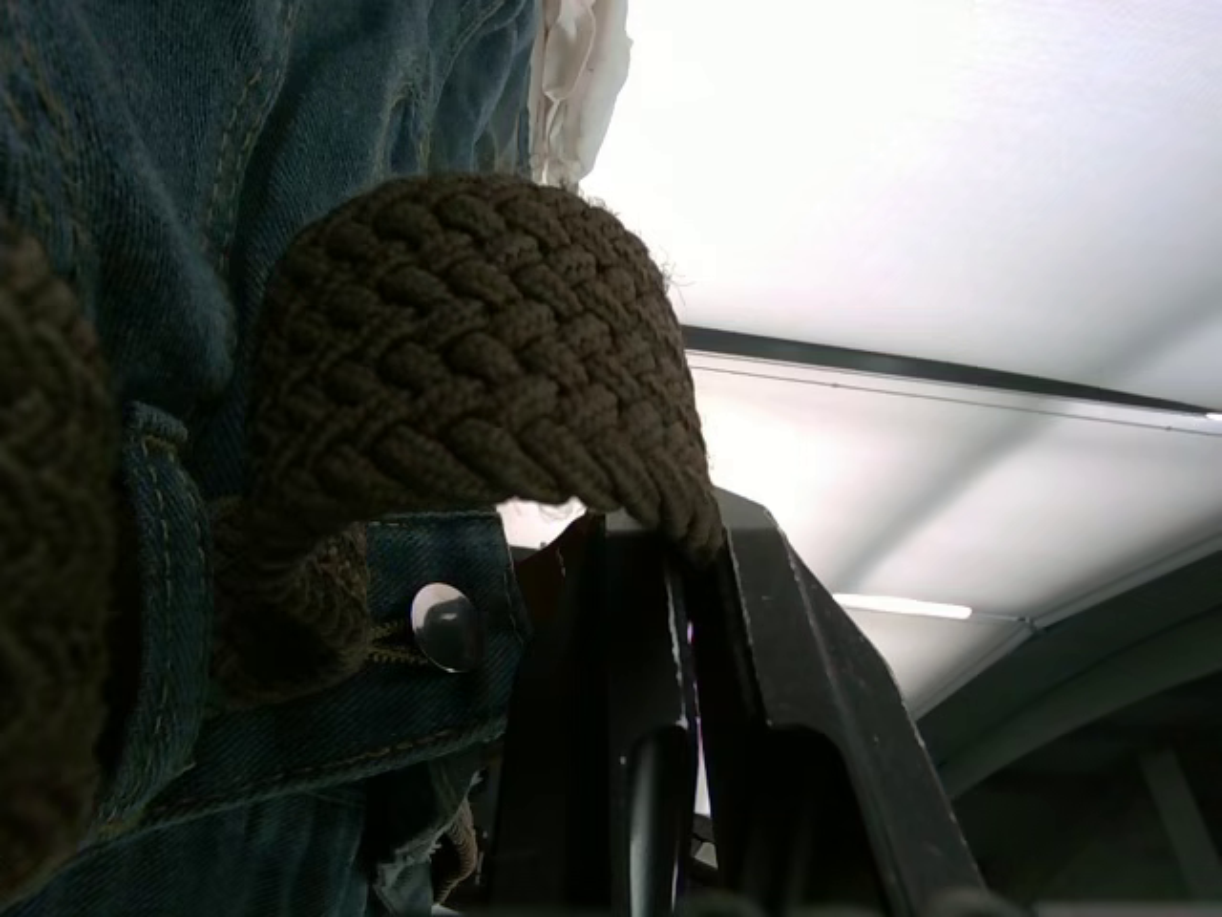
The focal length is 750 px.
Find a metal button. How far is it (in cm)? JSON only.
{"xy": [447, 621], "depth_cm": 10.6}
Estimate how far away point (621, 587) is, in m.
0.07
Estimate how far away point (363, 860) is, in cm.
14.1
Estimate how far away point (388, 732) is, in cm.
11.3
